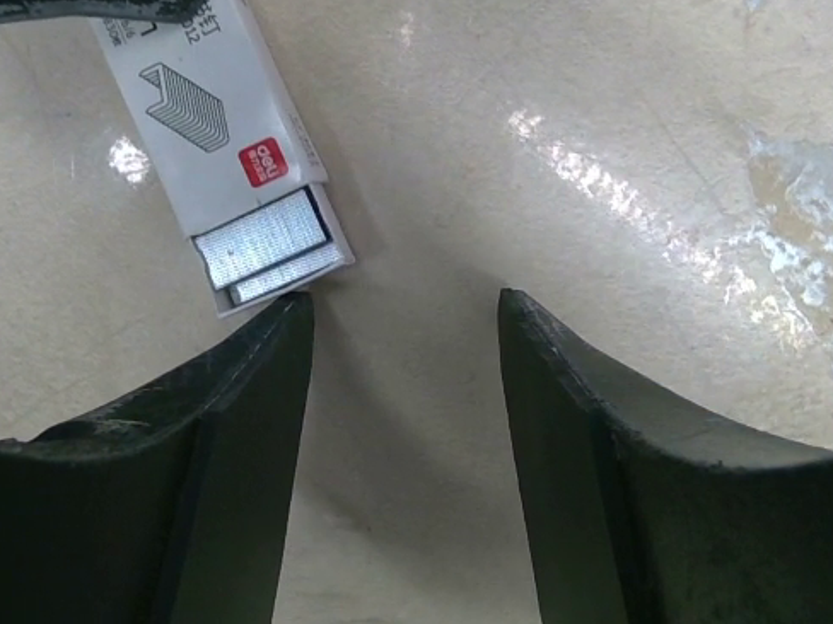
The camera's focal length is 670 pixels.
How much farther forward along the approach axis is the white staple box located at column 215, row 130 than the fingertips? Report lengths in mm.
About 22 mm.
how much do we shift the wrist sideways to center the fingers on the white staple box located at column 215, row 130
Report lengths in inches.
1.5 in left to line up with the white staple box located at column 215, row 130.
